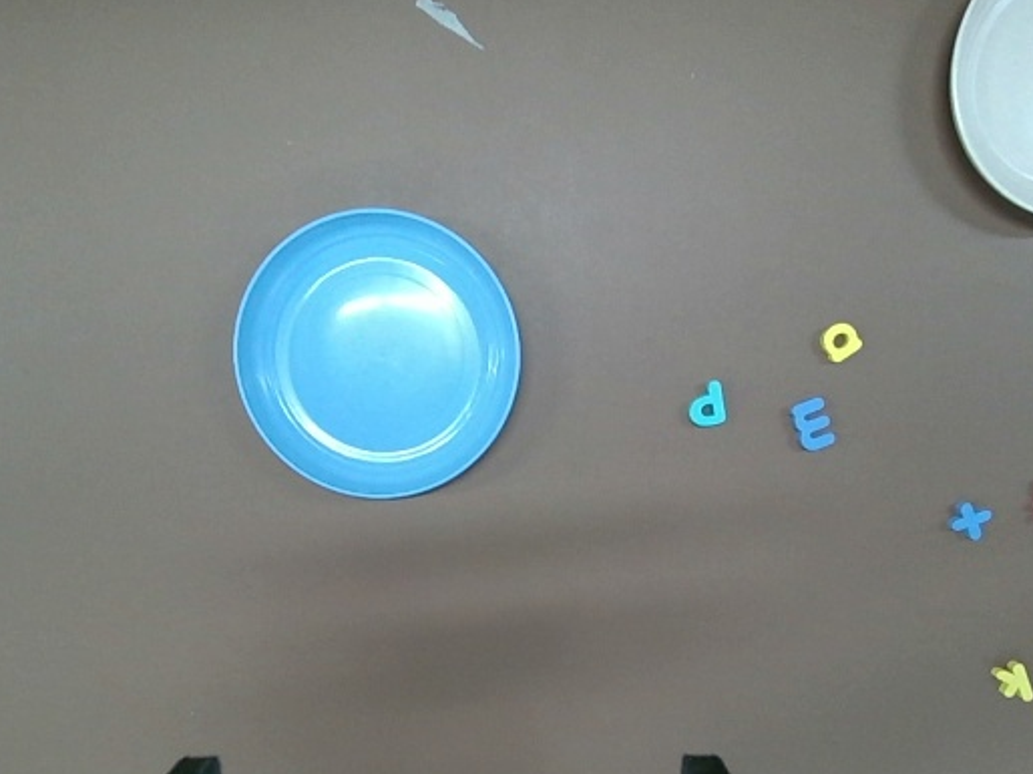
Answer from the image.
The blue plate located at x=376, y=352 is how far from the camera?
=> 556mm
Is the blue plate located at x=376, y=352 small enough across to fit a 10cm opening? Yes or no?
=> No
